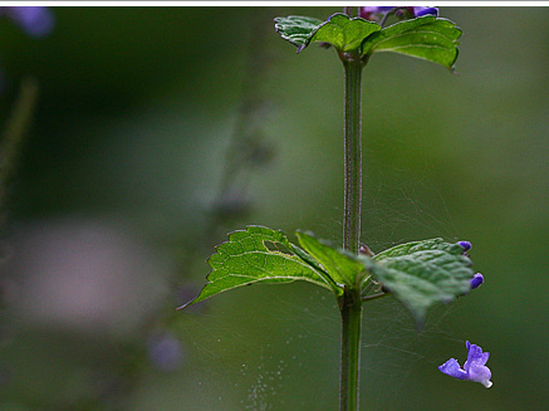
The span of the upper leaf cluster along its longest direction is 5.0 cm.
